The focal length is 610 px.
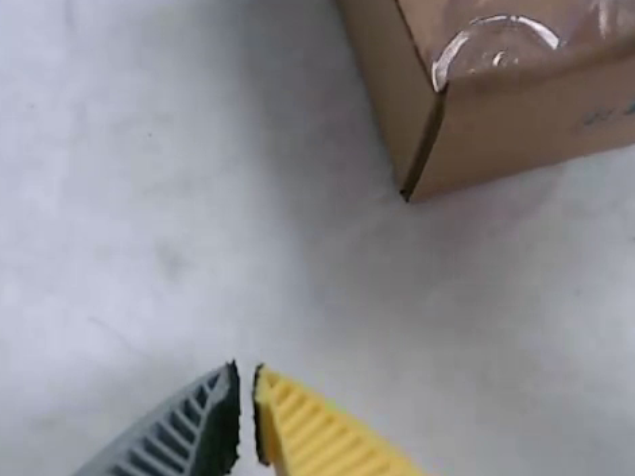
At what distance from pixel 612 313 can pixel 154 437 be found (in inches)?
4.99

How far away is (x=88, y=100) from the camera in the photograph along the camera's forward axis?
7.43 inches

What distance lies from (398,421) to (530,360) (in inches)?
1.54

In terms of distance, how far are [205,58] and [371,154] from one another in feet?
0.199

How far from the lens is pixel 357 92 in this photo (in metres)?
0.189

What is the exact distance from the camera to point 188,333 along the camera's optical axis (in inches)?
6.66

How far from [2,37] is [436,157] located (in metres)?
0.144

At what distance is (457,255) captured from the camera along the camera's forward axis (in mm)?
174

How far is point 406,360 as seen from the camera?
0.167 metres

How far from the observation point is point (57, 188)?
18.2 centimetres

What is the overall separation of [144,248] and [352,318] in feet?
0.210

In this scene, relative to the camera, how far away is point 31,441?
162 millimetres

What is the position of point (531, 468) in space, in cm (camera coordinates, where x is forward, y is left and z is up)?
(15.8, -5.5, -6.0)

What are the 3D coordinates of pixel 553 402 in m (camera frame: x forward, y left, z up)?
(0.163, -0.062, -0.043)

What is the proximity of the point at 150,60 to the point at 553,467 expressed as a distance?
0.165 metres

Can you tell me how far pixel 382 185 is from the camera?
182 millimetres

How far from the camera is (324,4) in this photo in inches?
7.75

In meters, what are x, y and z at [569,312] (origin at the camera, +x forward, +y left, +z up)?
(0.169, -0.068, -0.020)
